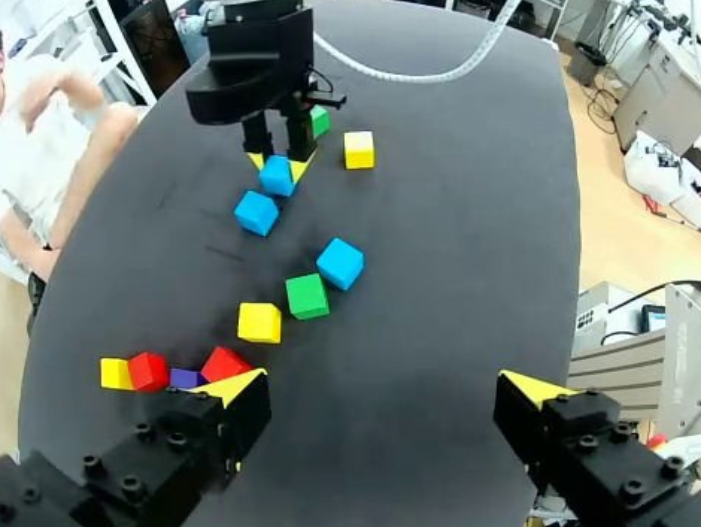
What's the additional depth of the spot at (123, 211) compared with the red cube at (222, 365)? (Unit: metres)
Relative to the camera, the spot at (123, 211) is deeper than the red cube at (222, 365) by 0.105 m.

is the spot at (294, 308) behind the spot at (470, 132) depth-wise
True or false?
False

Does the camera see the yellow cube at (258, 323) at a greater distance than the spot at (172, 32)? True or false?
False

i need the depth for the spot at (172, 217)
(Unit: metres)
From the lens, the spot at (172, 217) is about 0.335 m away.

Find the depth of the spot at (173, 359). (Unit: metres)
In this image, the depth of the spot at (173, 359) is roughly 0.272 m.

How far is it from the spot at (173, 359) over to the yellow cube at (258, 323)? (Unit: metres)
The distance of the spot at (173, 359) from the yellow cube at (258, 323) is about 0.115 m.

